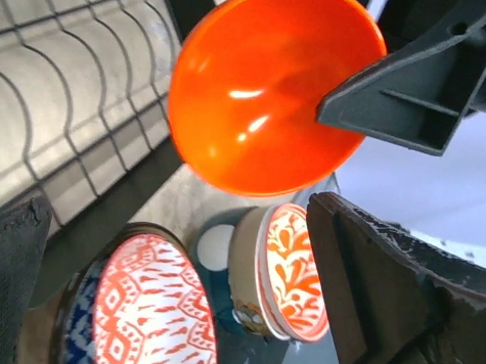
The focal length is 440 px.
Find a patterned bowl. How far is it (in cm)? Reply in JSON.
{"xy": [288, 267], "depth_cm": 37.3}
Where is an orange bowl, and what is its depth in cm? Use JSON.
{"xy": [288, 39], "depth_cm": 22.0}
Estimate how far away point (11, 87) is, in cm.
27.3
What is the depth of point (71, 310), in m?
0.214
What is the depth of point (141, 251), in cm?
26.9
